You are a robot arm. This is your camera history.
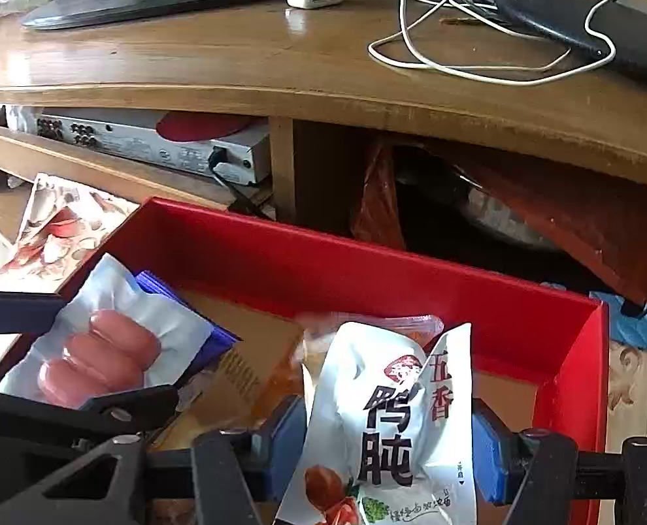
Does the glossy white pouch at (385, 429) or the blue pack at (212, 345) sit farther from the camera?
blue pack
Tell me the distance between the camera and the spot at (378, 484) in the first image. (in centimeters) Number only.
12.6
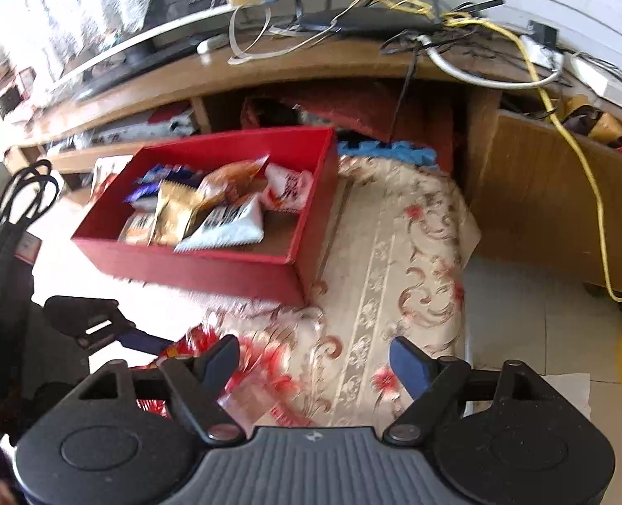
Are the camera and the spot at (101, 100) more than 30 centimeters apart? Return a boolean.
True
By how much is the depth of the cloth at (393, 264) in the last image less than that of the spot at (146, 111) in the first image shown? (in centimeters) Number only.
14.2
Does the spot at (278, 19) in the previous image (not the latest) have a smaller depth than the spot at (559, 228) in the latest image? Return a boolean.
False
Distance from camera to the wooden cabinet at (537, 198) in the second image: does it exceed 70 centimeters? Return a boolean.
False
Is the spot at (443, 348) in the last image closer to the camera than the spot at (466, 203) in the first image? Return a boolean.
True
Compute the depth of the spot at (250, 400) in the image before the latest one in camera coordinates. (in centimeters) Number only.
26.9
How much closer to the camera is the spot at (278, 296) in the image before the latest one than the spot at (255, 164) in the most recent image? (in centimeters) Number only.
4.7
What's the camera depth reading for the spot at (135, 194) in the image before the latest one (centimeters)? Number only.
37.4
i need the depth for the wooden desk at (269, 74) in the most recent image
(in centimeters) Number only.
32.8
